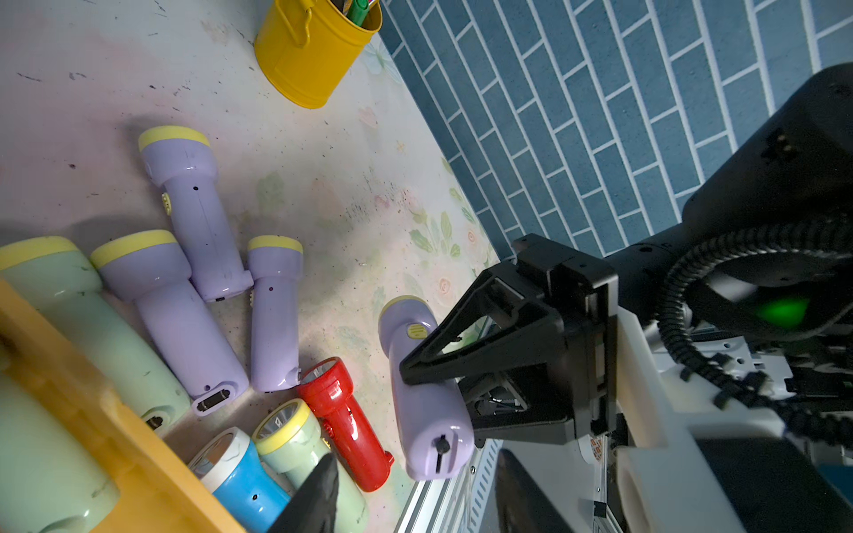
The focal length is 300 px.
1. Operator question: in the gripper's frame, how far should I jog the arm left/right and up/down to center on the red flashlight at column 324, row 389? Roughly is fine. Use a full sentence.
To center the red flashlight at column 324, row 389 on the tool axis, the gripper moves 8 centimeters to the left and 10 centimeters down.
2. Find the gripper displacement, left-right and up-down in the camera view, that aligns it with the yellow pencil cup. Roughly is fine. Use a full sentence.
Depth aside, aligning with the yellow pencil cup needs a move of 11 centimeters to the left and 15 centimeters up.
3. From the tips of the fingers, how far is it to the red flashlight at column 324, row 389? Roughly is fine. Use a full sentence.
The distance from the fingertips to the red flashlight is 18 centimeters.
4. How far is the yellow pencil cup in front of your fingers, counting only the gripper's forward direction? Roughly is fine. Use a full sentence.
Ignoring sideways offset, the yellow pencil cup is ahead of the fingertips along the tool axis by 30 centimeters.
